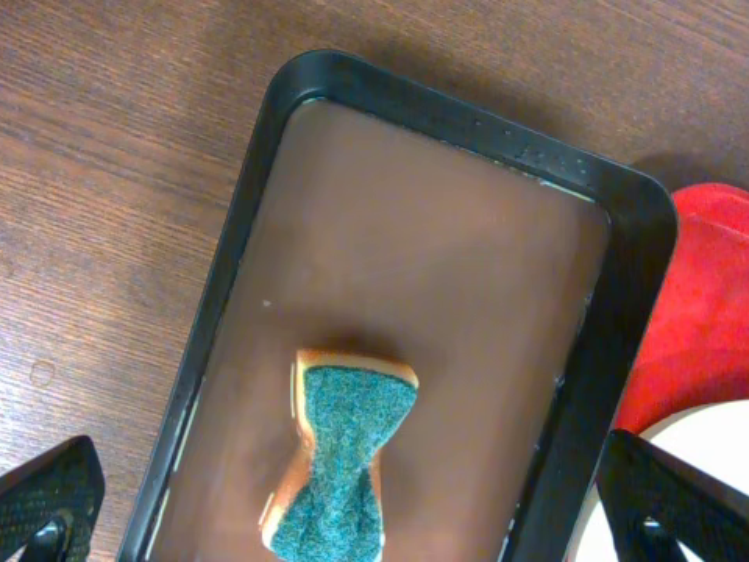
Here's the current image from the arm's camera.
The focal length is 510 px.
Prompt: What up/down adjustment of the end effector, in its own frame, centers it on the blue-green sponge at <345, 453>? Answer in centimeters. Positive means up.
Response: -9.3

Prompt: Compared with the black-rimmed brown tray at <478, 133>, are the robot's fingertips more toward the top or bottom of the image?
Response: bottom

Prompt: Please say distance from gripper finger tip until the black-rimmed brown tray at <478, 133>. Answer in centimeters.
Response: 17.7

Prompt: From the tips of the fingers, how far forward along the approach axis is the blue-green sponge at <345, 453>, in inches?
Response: 3.8

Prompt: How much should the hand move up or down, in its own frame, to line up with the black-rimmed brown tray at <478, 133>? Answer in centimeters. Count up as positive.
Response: 3.2

